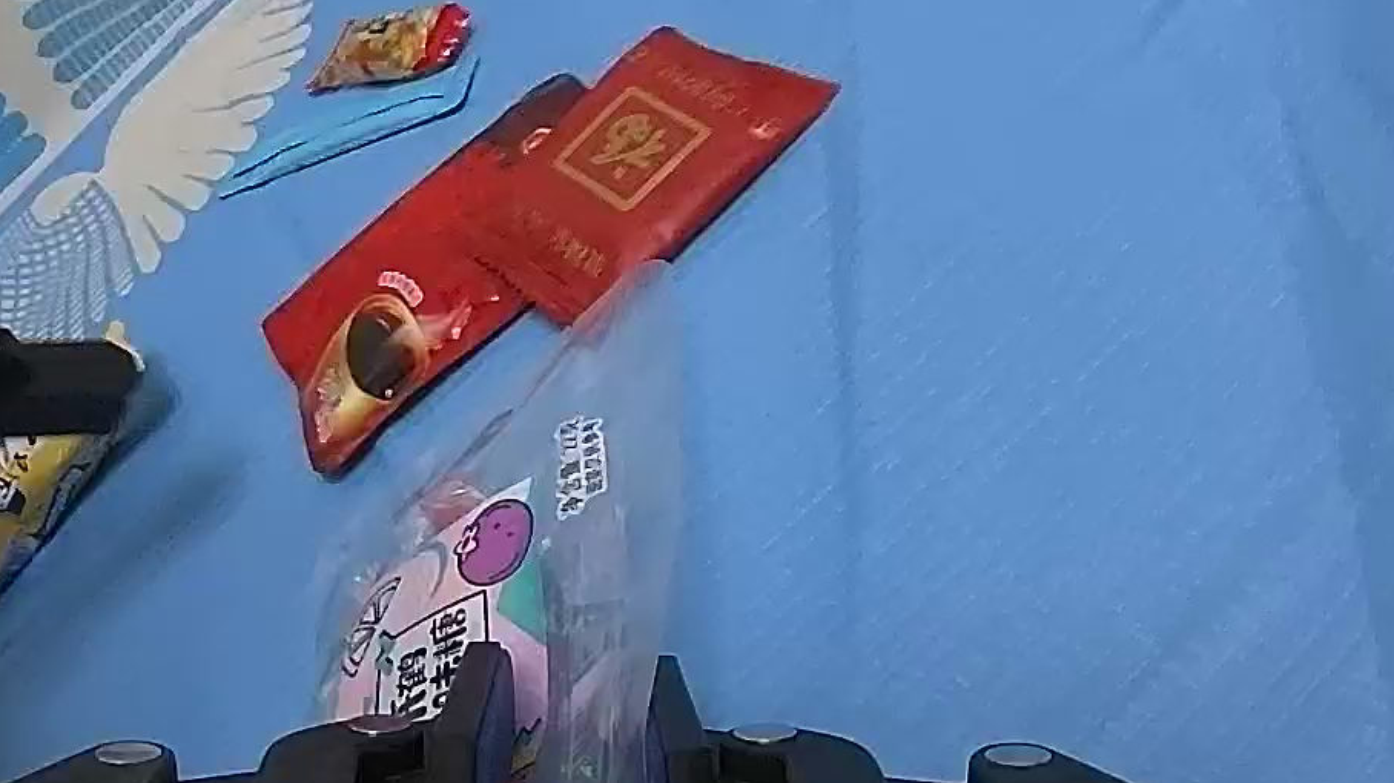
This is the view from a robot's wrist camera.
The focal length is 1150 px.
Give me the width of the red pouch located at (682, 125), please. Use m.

about 0.074 metres

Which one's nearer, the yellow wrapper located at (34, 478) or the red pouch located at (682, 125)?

the red pouch

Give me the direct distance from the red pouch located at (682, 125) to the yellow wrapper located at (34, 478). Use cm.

about 22.0 centimetres

